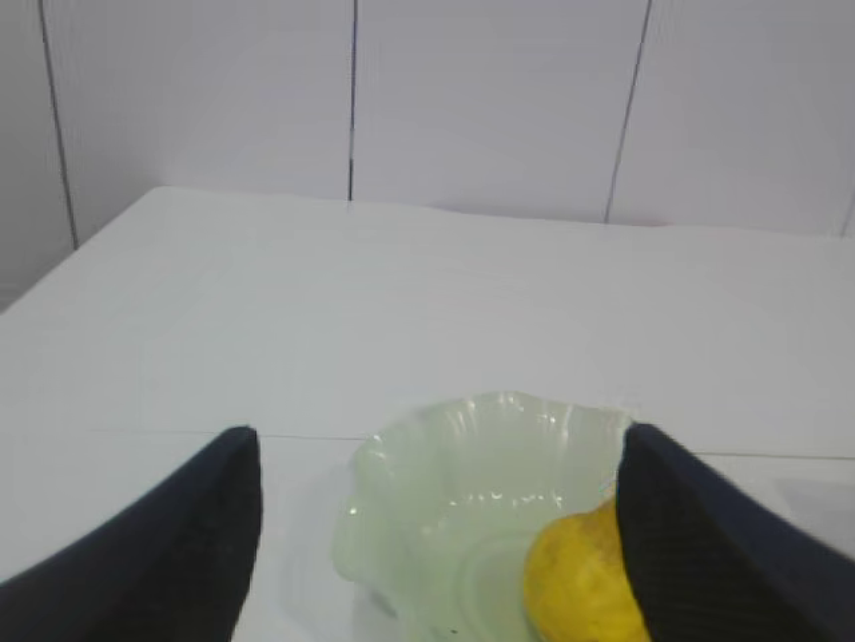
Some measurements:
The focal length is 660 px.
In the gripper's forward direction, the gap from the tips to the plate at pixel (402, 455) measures 21 cm.
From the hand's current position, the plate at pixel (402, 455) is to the left.
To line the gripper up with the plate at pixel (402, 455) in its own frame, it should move 2 cm to the left and 14 cm down.
